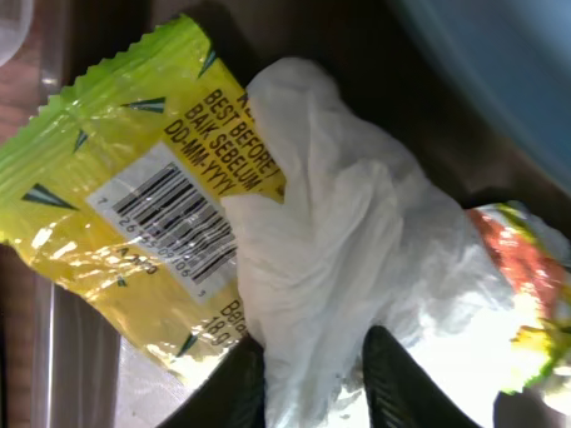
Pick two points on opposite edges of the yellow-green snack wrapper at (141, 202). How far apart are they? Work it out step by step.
True size ~ 5.1 cm
Opposite edges: (76, 292), (232, 77)
Size in the image = sqrt((232 - 76)**2 + (292 - 77)**2) = 266 px
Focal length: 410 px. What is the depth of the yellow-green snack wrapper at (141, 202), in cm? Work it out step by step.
Distance from the camera = focal length * true size / size in the image = 410 * 5.1 / 266 = 7.9 cm
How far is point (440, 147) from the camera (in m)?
0.107
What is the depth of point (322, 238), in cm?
7.9
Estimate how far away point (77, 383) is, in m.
0.111
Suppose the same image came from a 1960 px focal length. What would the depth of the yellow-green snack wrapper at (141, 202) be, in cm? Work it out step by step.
Distance from the camera = focal length * true size / size in the image = 1960 * 5.1 / 266 = 37.6 cm
